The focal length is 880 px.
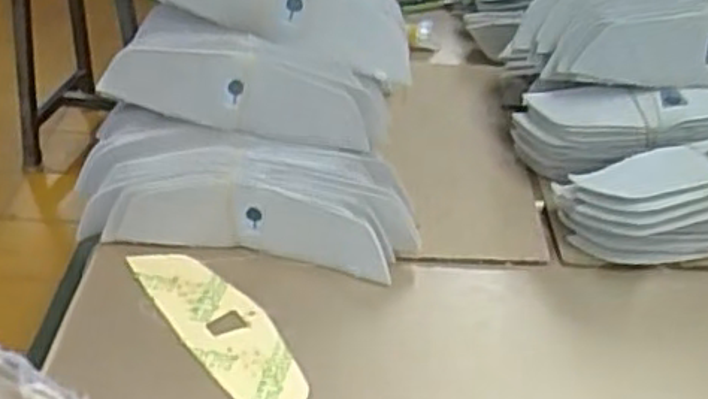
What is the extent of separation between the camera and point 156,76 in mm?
618

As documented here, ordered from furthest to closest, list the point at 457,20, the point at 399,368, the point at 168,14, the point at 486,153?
the point at 457,20 → the point at 486,153 → the point at 168,14 → the point at 399,368

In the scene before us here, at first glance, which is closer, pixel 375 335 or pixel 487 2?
pixel 375 335

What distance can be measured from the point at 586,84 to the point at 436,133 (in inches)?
5.64

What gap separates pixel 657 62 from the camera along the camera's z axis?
64.4cm

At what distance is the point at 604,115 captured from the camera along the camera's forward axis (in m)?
0.65

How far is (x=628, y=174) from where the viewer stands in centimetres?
61.2

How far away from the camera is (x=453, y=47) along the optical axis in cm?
90.7

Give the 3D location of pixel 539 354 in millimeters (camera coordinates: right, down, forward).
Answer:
(112, 93, 531)

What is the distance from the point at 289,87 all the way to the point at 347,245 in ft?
0.39

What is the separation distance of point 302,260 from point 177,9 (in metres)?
0.20

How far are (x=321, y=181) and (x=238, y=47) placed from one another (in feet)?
0.37

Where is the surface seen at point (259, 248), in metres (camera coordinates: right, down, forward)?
(-0.066, 0.034, 0.610)

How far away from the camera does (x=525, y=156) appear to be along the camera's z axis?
2.300ft

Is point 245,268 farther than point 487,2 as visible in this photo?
No

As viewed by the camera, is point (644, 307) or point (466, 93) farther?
point (466, 93)

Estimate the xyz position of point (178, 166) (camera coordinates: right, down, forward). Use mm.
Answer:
(-122, -23, 613)

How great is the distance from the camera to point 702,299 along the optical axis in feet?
1.90

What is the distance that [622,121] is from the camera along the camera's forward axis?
648 millimetres

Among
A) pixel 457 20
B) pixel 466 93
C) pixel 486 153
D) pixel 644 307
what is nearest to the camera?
pixel 644 307

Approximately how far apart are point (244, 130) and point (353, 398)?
0.22 meters

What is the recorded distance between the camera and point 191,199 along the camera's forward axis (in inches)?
23.43

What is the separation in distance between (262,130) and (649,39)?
0.28 meters
